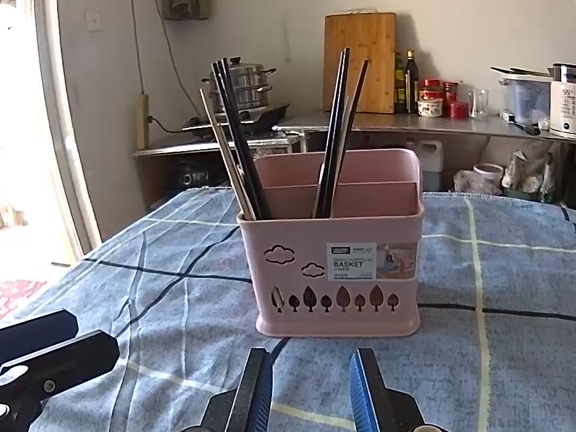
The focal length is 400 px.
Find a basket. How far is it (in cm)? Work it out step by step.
Location: (340, 276)
Opposite edges: (244, 243), (418, 243)
Span in pixels = 418 - 244 = 174 px
Real span ≈ 13.6 cm
Depth = focal length × real span / span in pixels = 400 × 13.6 / 174 = 31.3 cm
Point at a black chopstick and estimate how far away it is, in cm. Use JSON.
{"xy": [223, 88], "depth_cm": 29.9}
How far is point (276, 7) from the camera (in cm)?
148.1
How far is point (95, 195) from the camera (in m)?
1.343
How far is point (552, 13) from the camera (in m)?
1.117
